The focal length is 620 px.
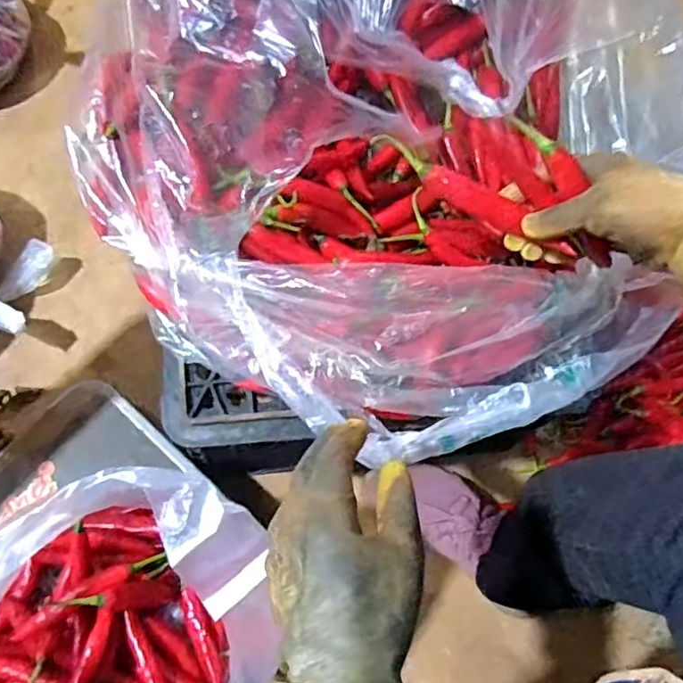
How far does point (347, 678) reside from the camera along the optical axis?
9.89 inches

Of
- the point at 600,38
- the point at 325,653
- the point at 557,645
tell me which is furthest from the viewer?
the point at 557,645

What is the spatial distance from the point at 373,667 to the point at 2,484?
493 mm

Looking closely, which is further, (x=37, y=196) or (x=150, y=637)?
(x=37, y=196)

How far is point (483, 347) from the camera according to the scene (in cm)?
49.0

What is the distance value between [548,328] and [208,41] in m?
0.32

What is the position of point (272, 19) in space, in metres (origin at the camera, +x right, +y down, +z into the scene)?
(-0.048, -0.218, 0.432)

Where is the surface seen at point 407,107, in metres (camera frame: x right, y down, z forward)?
(0.059, -0.215, 0.592)

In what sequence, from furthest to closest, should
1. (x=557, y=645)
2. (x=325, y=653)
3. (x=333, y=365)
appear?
(x=557, y=645) → (x=333, y=365) → (x=325, y=653)

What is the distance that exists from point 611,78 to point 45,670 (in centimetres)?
70.2

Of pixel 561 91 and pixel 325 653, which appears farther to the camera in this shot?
pixel 561 91

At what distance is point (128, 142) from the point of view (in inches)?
18.67

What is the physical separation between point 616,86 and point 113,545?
24.07 inches

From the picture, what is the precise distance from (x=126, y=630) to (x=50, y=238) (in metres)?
0.49

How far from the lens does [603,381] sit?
474 millimetres

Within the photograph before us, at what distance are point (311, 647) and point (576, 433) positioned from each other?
58.9 cm

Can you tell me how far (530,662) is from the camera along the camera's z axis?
0.67 m

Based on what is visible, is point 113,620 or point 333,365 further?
point 113,620

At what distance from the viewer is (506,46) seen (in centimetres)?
50.9

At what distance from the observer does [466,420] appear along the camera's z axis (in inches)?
17.01

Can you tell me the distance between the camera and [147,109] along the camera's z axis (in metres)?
0.48

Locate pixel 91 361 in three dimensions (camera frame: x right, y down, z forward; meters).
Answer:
(-0.303, 0.025, 0.735)

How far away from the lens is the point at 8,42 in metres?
0.78
